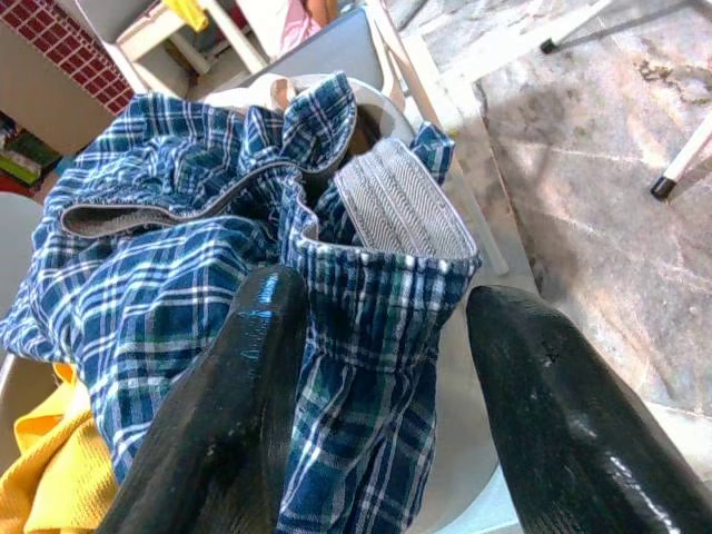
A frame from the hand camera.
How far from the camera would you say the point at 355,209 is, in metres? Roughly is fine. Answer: 0.13 metres.
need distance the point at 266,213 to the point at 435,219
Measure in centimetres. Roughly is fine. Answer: 10 centimetres.
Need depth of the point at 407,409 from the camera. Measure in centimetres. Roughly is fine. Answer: 12 centimetres.
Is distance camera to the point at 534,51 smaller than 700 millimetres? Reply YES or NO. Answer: NO.
